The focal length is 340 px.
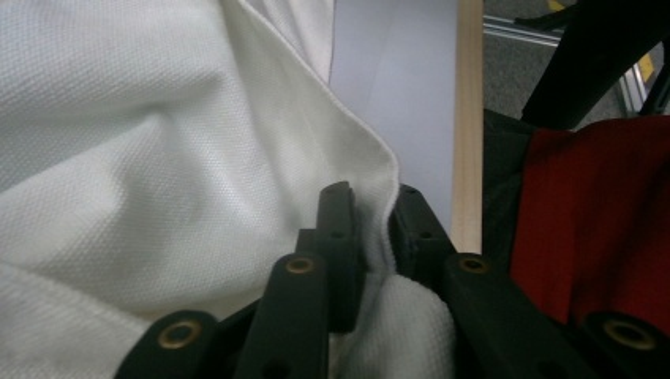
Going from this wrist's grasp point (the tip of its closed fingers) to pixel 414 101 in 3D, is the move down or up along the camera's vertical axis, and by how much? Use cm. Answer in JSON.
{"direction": "up", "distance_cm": 4.4}

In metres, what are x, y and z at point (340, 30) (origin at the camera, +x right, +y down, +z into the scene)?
(0.002, -0.071, 0.152)

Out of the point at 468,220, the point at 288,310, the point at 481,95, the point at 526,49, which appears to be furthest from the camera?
the point at 526,49

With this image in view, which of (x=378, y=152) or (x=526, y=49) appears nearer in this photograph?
(x=378, y=152)

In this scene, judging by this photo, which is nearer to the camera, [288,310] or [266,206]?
[288,310]

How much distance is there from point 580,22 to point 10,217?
14.67 inches

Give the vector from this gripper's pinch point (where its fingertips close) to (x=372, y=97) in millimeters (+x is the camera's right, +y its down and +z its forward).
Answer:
(6, -46, 28)

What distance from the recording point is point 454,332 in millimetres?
63

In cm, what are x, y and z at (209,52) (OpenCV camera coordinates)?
(-3.8, -4.2, 10.4)

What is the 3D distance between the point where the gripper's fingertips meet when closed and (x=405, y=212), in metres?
0.026

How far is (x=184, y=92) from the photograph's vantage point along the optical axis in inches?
3.99

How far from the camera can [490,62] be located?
3.427ft

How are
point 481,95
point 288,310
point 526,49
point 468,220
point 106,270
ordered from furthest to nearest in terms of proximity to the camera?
point 526,49 > point 481,95 > point 468,220 > point 106,270 > point 288,310

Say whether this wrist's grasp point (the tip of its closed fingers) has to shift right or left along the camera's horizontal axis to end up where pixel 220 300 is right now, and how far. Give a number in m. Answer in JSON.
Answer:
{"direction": "left", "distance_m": 0.041}

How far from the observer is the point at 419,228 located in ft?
0.270

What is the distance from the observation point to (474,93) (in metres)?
0.154

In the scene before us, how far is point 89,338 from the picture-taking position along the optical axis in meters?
0.081

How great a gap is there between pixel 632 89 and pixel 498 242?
4.215 feet

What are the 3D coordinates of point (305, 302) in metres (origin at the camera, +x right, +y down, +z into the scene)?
(-0.005, 0.020, 0.061)

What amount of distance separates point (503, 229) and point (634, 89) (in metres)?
1.278

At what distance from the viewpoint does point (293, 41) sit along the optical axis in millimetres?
131

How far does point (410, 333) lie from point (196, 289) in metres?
0.059

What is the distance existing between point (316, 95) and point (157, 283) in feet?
0.235

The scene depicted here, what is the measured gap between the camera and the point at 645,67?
3.592ft

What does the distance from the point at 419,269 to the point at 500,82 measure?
3.640ft

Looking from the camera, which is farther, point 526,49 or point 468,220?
point 526,49

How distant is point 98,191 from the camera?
0.090m
